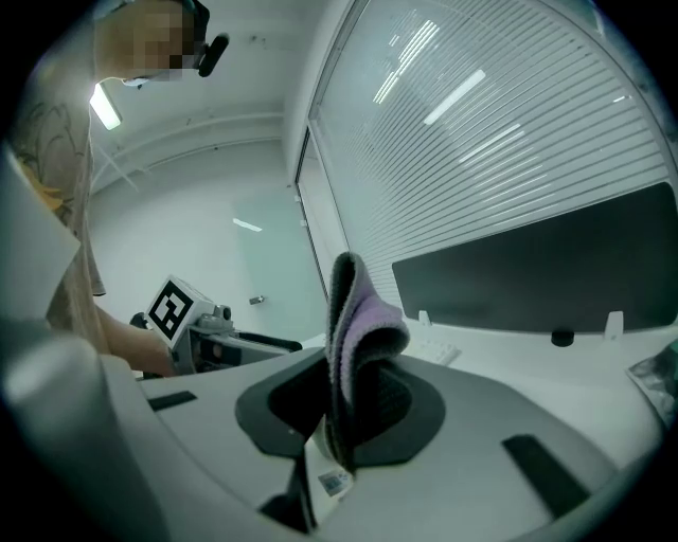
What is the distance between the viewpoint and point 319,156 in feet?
3.516

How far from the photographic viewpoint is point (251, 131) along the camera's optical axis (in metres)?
1.837

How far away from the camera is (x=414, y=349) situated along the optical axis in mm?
362

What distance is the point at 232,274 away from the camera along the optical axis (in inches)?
67.12

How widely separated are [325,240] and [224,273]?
1342 millimetres

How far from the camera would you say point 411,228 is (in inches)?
21.95

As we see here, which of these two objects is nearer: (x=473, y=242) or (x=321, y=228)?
(x=473, y=242)

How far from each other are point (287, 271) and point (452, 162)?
1.837m

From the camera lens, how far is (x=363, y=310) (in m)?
0.085

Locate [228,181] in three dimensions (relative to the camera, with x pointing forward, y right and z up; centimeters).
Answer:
(177.7, -156.0, 119.0)

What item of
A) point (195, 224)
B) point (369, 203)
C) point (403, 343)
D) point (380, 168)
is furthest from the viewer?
point (195, 224)

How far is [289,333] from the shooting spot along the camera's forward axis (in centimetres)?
181.1

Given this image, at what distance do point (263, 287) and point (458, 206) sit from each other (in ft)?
6.354

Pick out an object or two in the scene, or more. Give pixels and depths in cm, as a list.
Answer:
- folded purple cloth (355, 319): 8.1 cm

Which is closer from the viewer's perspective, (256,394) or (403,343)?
(256,394)

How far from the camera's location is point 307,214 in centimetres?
197.9

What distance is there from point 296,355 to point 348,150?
3.236 feet

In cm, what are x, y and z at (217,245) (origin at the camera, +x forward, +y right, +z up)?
(168.4, -153.3, 28.3)
